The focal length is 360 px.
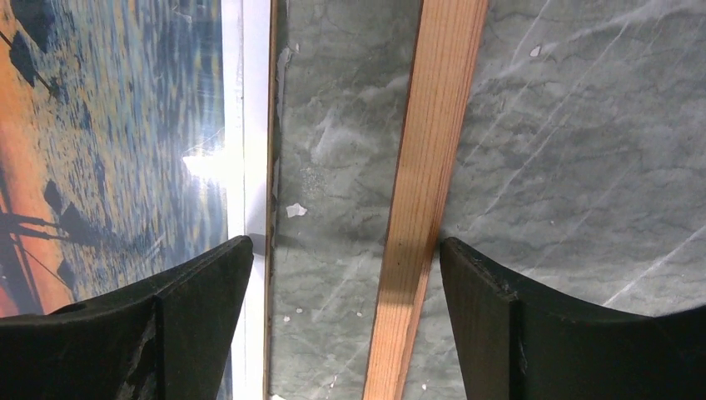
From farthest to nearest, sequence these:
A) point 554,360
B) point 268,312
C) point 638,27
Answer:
point 268,312, point 638,27, point 554,360

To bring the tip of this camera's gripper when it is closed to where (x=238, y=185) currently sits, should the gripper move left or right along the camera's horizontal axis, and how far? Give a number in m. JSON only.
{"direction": "left", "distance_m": 0.043}

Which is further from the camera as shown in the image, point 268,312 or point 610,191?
point 268,312

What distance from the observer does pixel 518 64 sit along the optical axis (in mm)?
121

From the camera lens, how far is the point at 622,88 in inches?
4.77

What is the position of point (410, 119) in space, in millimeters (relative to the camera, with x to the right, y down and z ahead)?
(18, -28, 129)

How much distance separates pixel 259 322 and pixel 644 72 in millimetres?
184

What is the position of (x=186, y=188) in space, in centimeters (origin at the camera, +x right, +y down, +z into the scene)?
(-7.1, -0.4, 14.7)

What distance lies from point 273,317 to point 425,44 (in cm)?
13.9

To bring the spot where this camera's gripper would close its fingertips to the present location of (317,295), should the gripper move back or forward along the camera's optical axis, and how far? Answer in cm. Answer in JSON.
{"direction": "forward", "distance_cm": 2.0}

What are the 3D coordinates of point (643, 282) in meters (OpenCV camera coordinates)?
(0.121, 0.036, 0.152)

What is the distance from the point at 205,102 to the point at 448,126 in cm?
8.8

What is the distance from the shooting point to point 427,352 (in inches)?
7.03

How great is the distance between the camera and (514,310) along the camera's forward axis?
0.254ft

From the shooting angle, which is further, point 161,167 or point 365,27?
point 161,167

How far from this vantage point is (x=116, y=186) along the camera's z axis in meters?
0.149

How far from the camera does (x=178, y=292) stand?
8.9 cm

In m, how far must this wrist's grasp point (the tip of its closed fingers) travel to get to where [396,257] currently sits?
0.022

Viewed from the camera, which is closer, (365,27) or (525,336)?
(525,336)

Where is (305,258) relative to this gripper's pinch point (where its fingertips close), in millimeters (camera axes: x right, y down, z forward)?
(-18, 8, 12)

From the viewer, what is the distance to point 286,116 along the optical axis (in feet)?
0.440

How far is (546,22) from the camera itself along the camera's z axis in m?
0.115

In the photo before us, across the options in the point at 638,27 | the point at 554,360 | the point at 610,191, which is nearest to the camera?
the point at 554,360

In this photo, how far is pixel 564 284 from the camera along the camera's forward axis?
0.156 m

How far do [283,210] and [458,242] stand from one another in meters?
0.072

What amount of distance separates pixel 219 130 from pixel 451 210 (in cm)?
9.5

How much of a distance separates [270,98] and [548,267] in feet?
0.433
